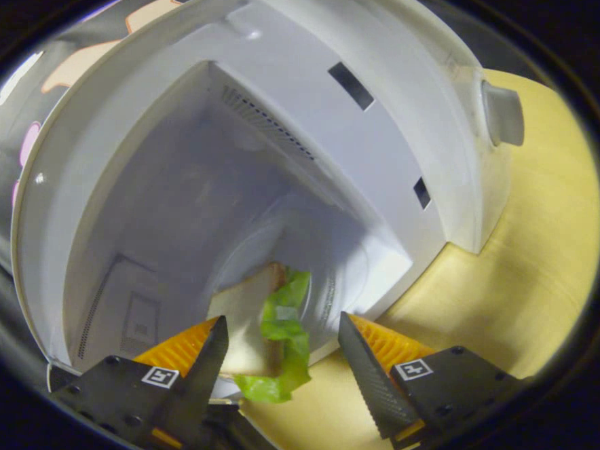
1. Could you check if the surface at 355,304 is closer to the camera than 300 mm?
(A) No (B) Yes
(B)
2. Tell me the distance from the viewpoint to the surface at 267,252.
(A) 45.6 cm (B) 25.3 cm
(B)
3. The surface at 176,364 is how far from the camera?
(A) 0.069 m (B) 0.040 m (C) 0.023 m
(A)
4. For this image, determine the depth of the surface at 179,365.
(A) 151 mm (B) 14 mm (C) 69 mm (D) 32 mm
(C)
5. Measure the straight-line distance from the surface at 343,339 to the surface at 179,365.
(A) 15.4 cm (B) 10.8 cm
(B)
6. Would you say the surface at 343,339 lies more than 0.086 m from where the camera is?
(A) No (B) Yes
(B)
